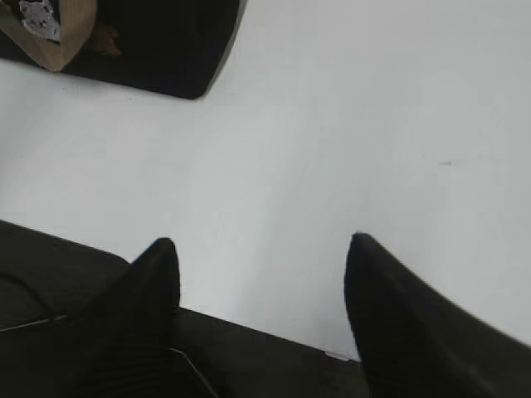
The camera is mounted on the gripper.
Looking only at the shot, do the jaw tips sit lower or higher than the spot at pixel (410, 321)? higher
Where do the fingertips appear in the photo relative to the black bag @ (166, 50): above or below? below
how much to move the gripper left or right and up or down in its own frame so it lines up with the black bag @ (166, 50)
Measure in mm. left by 76, up by 34
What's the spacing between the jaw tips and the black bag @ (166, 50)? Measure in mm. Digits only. 274
